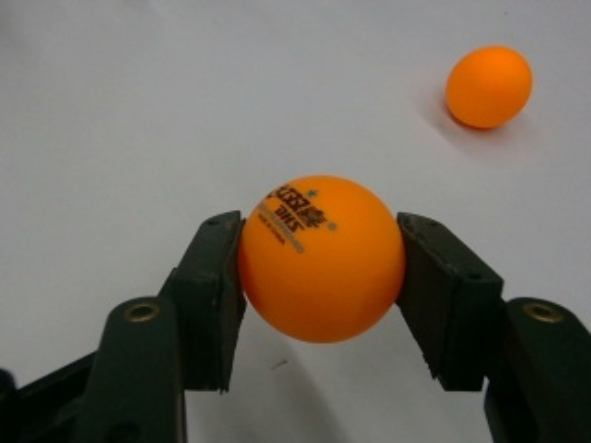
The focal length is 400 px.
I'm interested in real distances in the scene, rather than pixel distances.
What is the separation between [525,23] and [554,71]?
0.165ft

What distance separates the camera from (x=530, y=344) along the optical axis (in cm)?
6.1

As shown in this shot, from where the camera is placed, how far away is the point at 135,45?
8.79 inches

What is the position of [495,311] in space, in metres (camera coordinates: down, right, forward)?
(0.016, 0.036, 0.072)

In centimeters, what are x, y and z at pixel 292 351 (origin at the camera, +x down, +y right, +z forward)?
(4.7, -0.1, 14.4)

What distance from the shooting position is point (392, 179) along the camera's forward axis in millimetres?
191

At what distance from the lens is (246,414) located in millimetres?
132

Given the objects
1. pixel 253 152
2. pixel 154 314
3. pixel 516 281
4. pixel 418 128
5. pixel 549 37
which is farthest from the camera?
pixel 549 37

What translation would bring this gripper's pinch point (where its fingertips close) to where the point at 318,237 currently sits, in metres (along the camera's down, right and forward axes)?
(-0.006, -0.002, -0.045)

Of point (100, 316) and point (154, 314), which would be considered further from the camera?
point (100, 316)

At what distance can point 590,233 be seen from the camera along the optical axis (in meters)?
0.187

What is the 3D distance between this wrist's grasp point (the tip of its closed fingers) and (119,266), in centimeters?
8.5

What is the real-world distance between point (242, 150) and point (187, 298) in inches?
5.26

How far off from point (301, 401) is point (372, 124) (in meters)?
0.139

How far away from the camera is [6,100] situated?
19.1cm

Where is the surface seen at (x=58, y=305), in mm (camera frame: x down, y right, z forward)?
(31, -87, 143)

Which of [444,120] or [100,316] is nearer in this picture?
[100,316]

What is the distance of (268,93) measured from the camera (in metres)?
0.214

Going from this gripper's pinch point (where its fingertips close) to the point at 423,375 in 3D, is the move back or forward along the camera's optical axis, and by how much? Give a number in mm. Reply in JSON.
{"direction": "forward", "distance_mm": 32}

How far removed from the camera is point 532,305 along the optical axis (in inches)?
2.81

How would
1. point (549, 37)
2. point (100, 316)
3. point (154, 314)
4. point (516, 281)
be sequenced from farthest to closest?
1. point (549, 37)
2. point (516, 281)
3. point (100, 316)
4. point (154, 314)

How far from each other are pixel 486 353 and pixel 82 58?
0.769 feet

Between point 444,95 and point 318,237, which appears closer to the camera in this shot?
point 318,237

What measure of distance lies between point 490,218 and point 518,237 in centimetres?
1.4

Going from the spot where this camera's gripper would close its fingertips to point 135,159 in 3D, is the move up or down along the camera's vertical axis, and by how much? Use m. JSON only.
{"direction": "up", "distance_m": 0.037}

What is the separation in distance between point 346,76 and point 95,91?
13.4 cm

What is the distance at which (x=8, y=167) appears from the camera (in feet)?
0.562
